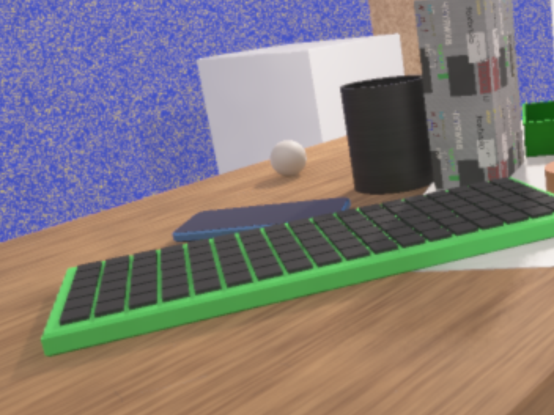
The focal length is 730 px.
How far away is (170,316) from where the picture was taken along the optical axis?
0.443 m

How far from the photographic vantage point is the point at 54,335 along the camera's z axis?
43.6 cm

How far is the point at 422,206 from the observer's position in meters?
0.544

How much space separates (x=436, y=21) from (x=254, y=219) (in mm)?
230

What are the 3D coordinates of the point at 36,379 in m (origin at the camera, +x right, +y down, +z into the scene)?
(-0.125, 0.092, 0.415)

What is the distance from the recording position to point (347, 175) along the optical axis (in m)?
0.775

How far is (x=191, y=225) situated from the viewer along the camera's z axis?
64.4cm

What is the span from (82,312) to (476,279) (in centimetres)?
23.4

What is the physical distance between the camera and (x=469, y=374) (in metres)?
0.324

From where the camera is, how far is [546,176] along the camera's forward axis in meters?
0.579

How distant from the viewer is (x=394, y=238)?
0.485 m

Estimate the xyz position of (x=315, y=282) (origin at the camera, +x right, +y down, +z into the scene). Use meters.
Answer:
(0.024, 0.046, 0.452)

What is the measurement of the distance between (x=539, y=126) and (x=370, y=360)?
437mm

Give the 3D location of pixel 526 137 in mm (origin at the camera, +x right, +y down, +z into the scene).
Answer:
(252, -72, 709)

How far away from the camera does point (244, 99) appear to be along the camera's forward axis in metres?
2.433
